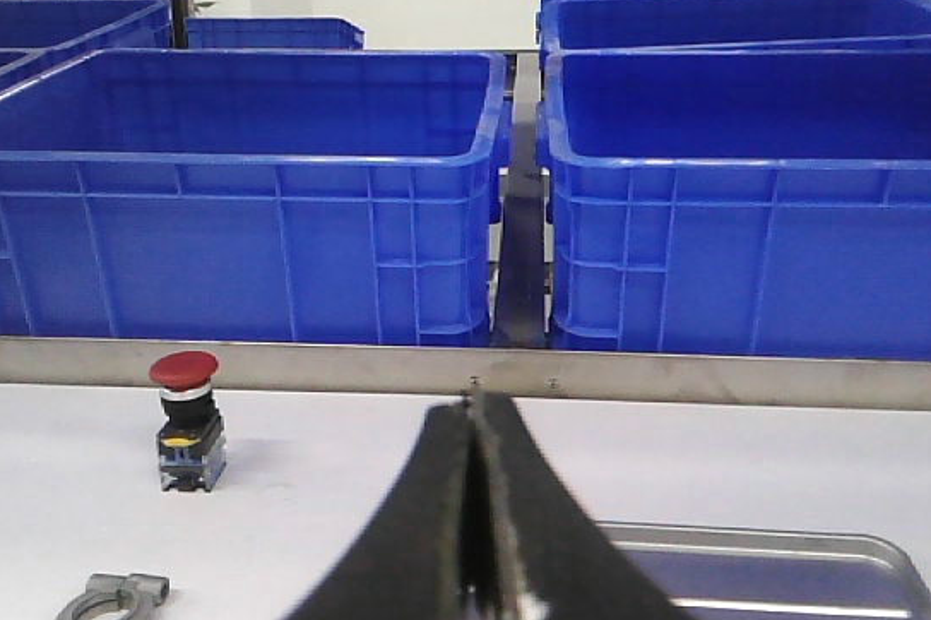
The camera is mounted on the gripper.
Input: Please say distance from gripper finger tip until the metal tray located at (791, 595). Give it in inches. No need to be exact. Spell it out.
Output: Fourteen inches
